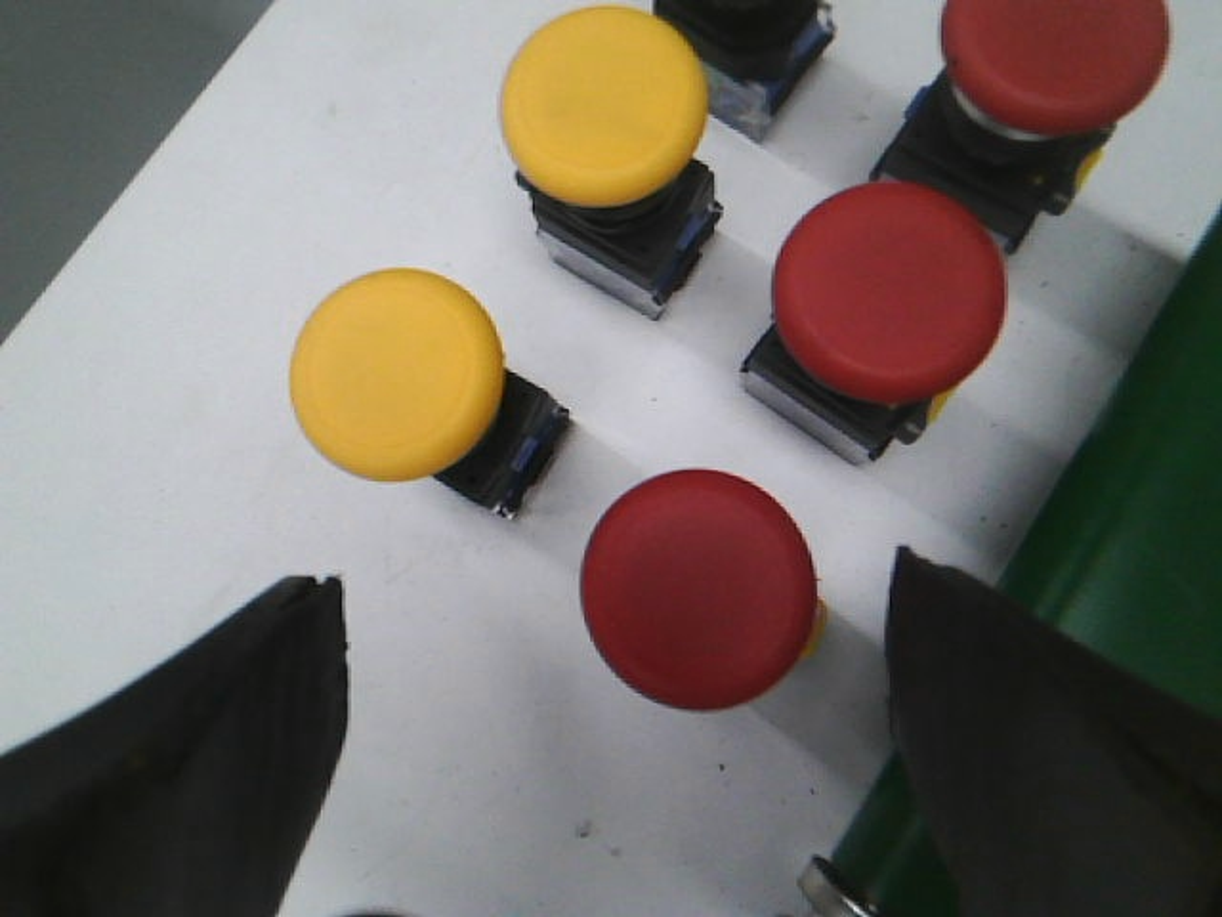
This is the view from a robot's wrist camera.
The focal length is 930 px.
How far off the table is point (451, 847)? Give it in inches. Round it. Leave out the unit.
0
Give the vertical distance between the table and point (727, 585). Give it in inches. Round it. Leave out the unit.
3
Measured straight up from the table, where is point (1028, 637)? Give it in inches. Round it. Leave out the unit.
5
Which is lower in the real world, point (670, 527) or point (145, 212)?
point (145, 212)
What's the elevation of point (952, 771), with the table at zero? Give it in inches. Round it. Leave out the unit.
5
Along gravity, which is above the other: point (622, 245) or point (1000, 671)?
point (1000, 671)
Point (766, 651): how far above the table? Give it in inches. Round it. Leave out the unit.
3
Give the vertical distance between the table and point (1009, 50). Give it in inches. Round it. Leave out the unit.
3
